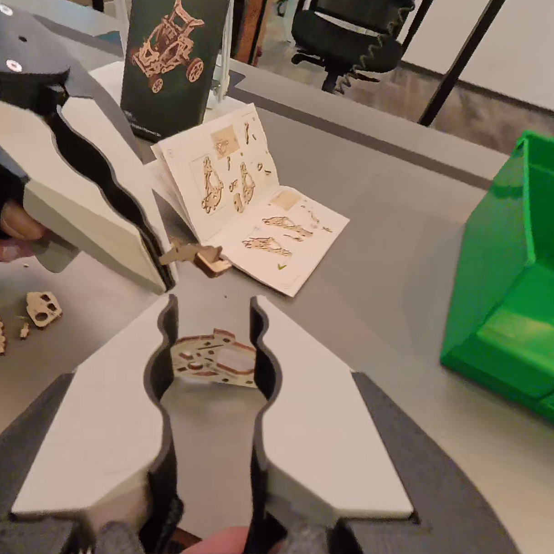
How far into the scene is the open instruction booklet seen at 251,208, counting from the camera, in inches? 15.3
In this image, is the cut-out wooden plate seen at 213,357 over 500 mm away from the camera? no
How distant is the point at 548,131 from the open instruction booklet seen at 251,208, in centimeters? 450.1
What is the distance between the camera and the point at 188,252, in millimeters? 144
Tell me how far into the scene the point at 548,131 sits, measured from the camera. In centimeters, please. 404.1
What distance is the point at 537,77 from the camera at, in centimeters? 423.6
